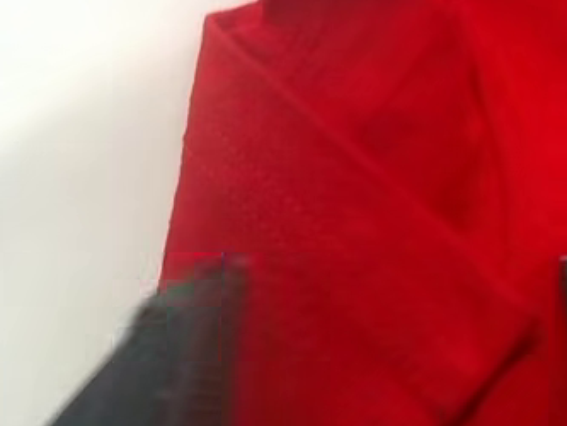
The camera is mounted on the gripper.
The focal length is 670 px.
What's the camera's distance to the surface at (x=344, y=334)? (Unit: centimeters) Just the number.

9.4

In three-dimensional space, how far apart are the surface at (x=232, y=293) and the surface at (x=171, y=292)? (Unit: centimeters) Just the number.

0.9

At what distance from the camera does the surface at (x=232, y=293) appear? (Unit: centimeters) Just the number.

8.6

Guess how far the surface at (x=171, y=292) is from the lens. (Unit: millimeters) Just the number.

80

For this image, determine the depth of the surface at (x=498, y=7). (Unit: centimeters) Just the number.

11.3

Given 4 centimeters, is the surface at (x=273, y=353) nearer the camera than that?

Nope

